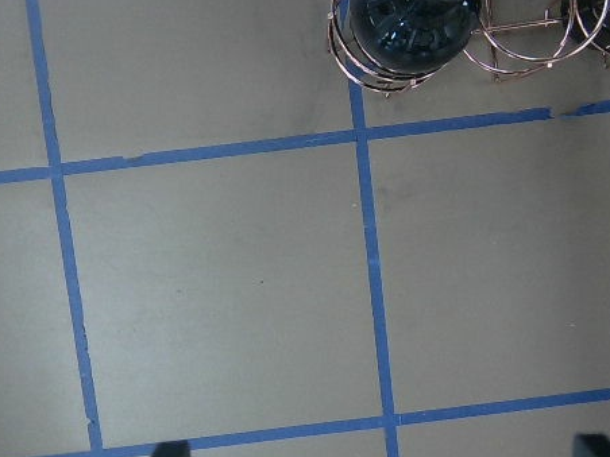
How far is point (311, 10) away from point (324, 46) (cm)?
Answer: Straight line: 3.0 centimeters.
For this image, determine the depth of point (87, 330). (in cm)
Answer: I'd say 52.2 centimeters.
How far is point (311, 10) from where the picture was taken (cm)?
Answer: 48.8 centimeters.
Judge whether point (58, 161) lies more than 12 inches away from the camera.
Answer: Yes.
